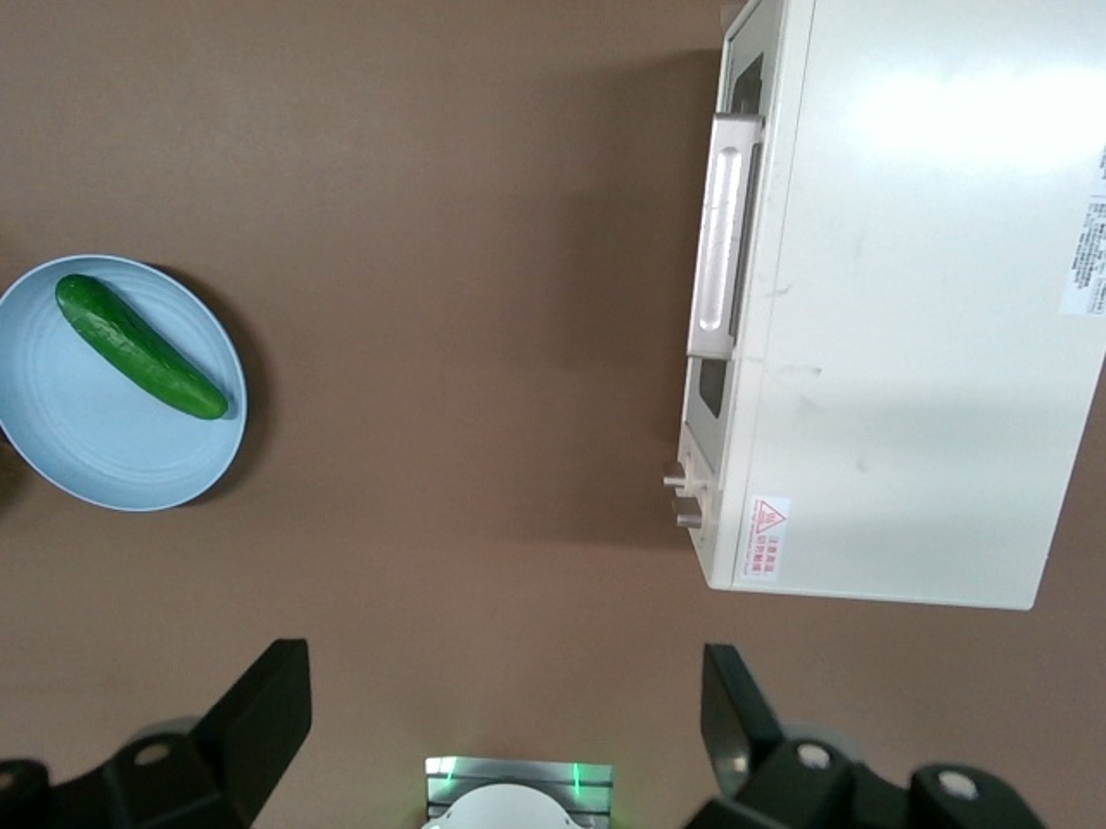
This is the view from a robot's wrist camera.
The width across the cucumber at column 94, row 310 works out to 4.1 centimetres.
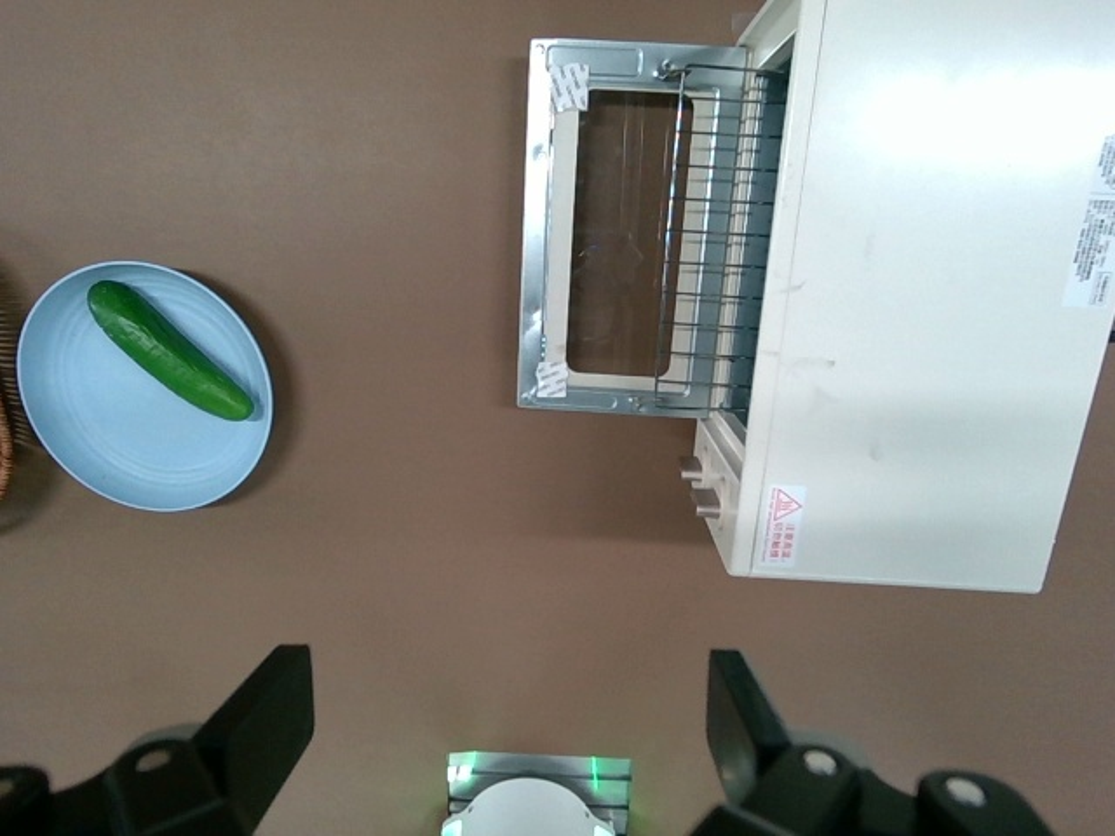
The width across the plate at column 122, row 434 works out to 22.6 centimetres.
